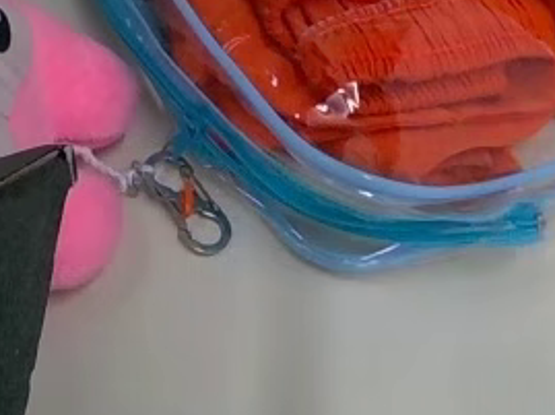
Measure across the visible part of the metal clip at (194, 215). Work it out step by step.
Actual size ≈ 3.5 cm
Edges: (149, 158), (221, 250)
Size in pixels = √((221 - 149)² + (250 - 158)²) = 117 px
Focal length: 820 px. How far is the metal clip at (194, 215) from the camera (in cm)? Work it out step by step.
Distance from the camera = focal length · actual size / size in pixels = 820 · 3.5 / 117 = 24.5 cm
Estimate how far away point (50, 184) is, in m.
0.095
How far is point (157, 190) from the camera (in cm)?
24.4
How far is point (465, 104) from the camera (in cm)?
25.5
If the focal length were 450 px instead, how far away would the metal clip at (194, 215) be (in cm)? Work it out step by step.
Distance from the camera = focal length · actual size / size in pixels = 450 · 3.5 / 117 = 13.5 cm
